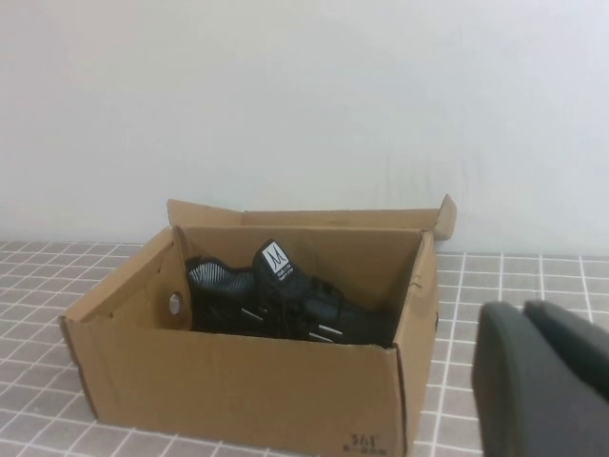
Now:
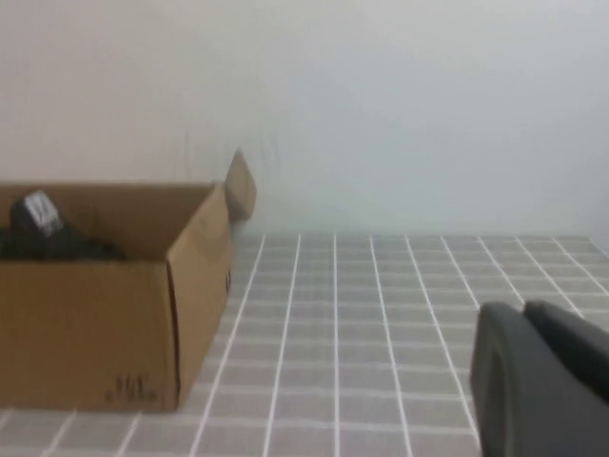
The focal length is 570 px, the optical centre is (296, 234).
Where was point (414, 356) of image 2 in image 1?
out of view
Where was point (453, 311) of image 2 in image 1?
out of view
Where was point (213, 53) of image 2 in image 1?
[415, 83]
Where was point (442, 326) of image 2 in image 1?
out of view
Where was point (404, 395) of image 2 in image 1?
out of view
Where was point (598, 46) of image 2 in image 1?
out of view
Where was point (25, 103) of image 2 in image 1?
[245, 137]
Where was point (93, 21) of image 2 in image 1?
[303, 62]
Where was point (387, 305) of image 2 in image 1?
hidden
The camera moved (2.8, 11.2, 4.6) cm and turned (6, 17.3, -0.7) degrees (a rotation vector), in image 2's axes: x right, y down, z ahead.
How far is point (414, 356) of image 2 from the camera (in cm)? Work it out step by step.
Same point in image 1: out of view, so can't triangulate
Depth ≈ 48.7 cm
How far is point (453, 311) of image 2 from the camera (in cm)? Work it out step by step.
Same point in image 1: out of view, so can't triangulate
Depth ≈ 56.5 cm
